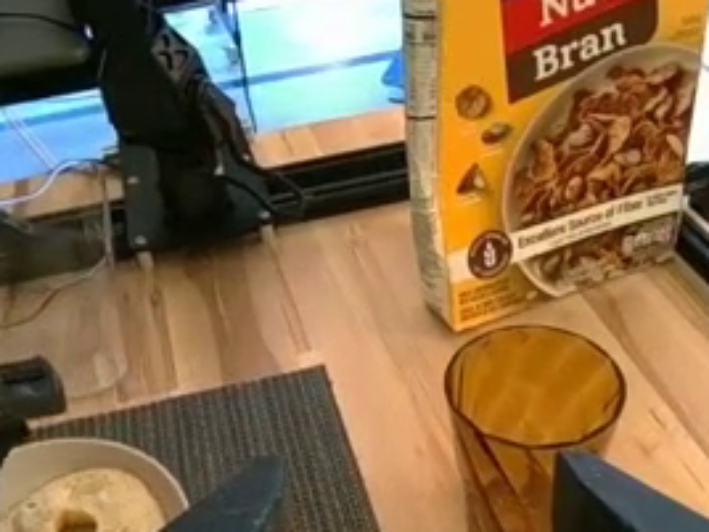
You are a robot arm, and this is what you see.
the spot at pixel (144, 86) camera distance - 671 millimeters
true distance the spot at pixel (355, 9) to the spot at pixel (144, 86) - 2824 millimeters
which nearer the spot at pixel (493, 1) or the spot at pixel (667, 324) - The spot at pixel (493, 1)
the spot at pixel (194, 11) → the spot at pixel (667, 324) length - 678 millimeters
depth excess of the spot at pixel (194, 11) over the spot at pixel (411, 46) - 511 millimeters
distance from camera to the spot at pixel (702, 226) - 707 millimeters
